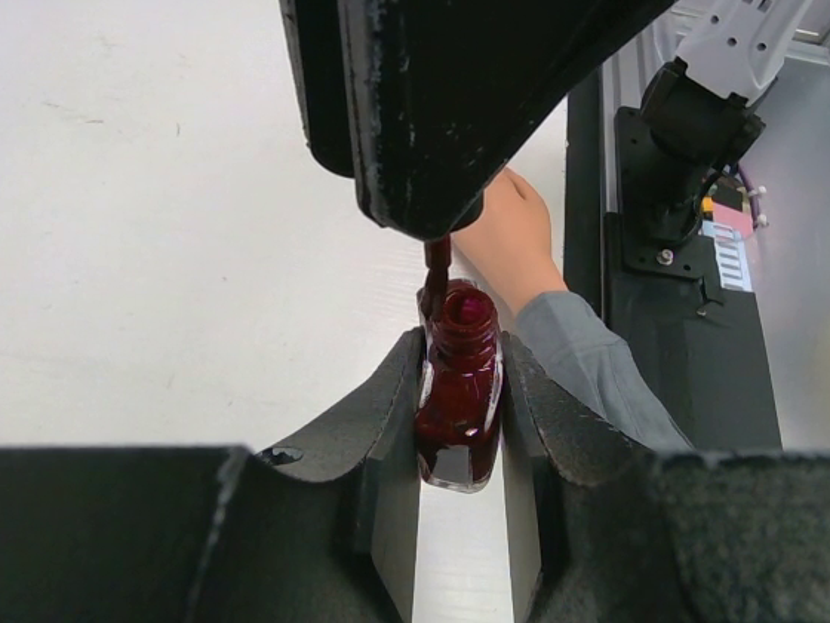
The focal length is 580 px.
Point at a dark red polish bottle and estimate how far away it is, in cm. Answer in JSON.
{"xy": [461, 380], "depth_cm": 11.8}
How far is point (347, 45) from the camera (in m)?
0.064
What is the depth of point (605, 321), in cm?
47.1
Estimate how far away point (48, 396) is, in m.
0.371
